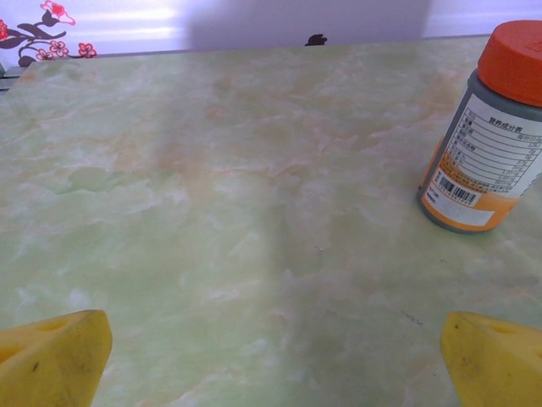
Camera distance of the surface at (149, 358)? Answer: 15.8 centimetres
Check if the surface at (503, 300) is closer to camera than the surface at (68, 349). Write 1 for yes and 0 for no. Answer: 0
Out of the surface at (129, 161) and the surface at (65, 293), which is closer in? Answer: The surface at (65, 293)
